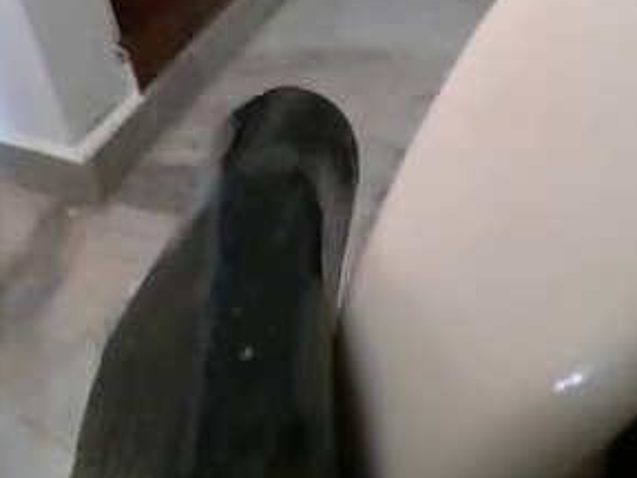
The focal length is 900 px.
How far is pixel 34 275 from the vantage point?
48.27 inches

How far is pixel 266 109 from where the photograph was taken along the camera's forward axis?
8.9 centimetres

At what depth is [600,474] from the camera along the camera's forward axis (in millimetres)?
70

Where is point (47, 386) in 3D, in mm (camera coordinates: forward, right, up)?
(1095, -326, -174)

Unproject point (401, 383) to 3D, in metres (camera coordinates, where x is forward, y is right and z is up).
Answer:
(0.064, 0.006, -0.010)

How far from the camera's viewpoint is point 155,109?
136.3cm

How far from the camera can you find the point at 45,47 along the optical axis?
1.14 m

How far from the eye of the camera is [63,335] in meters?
1.15

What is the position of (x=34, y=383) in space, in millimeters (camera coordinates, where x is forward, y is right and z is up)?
(1100, -344, -173)

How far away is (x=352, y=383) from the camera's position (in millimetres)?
67

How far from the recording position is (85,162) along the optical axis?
1.25 m

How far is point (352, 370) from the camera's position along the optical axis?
6.7 centimetres
